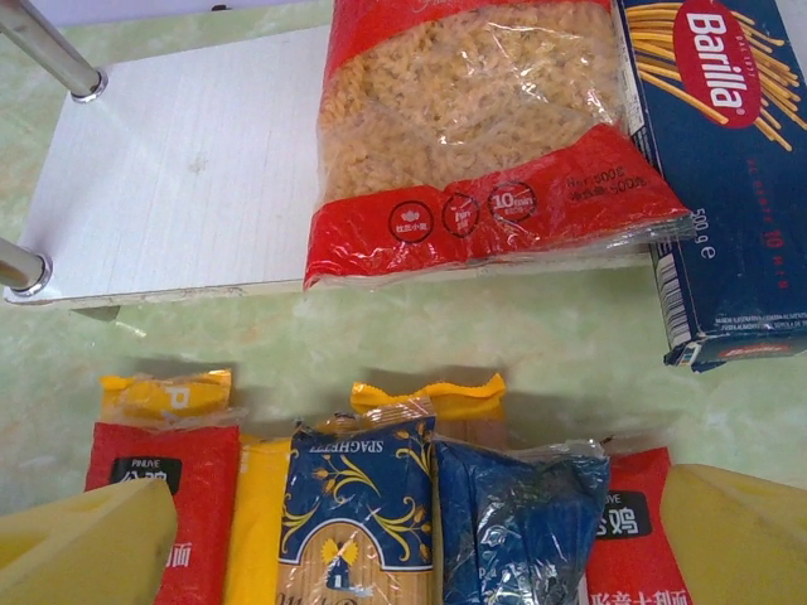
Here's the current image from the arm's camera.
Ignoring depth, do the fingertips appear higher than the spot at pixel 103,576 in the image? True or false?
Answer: True.
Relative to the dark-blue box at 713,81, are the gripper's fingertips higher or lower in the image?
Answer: Lower.
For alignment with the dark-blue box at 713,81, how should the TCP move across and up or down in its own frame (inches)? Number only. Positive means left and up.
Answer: [-5.5, 2.8]
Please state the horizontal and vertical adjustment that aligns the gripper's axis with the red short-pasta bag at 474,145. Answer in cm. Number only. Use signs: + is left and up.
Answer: [-3.1, 4.1]
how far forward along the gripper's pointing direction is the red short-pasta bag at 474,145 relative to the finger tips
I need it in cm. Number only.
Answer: 18.3
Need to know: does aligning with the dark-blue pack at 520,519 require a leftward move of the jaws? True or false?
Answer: False.
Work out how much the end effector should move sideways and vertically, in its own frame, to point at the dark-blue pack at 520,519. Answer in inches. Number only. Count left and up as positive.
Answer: [-1.9, -4.2]
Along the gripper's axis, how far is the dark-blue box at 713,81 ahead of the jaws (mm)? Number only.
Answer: 180
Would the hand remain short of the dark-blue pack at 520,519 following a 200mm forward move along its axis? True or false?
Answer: False.
